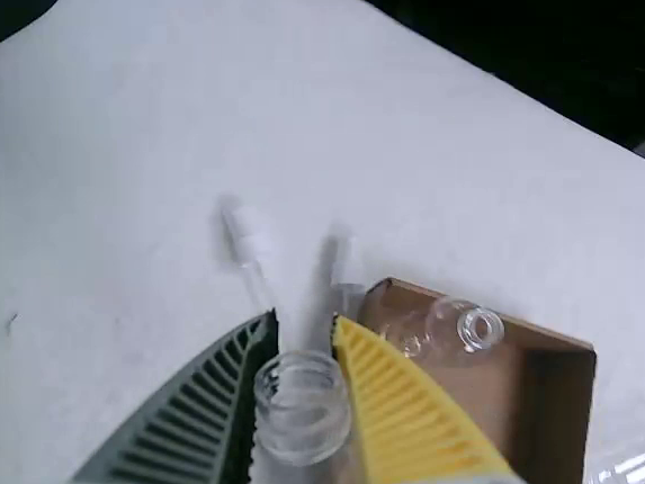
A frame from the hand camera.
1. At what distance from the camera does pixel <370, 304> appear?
Its depth is about 35.5 cm.
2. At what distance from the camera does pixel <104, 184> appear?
Its depth is about 35.5 cm.
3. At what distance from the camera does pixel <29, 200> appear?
Its depth is about 34.1 cm.
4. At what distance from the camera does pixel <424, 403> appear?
Its depth is about 10.0 cm.
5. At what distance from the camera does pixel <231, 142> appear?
Its depth is about 38.4 cm.
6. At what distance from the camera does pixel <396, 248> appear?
Its depth is about 39.0 cm.
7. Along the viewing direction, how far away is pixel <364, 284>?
It's 37.4 cm away.
